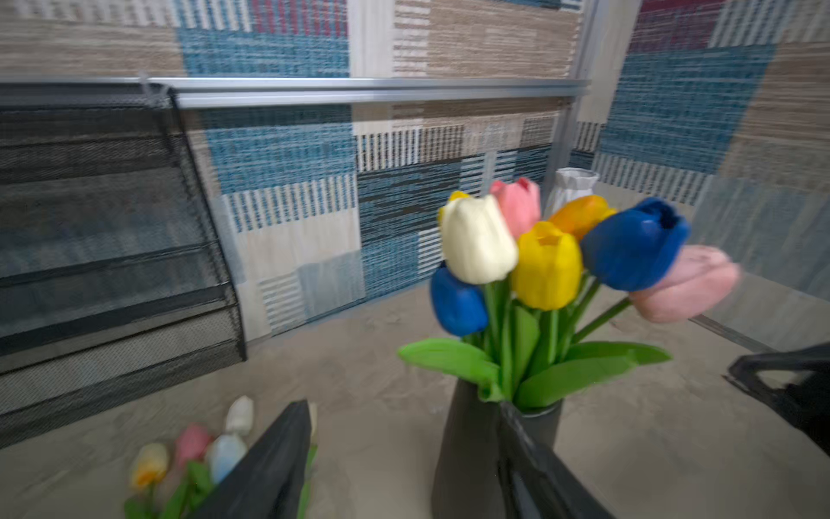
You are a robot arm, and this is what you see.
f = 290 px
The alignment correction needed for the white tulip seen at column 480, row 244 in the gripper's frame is 4 centimetres right and 3 centimetres up.
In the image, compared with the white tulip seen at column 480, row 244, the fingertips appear lower.
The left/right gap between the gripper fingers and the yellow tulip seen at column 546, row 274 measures 7 centimetres right.
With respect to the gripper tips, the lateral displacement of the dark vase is 6 centimetres right.
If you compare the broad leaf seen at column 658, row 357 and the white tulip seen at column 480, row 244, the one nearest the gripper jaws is the white tulip.
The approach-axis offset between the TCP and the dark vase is 7 centimetres.
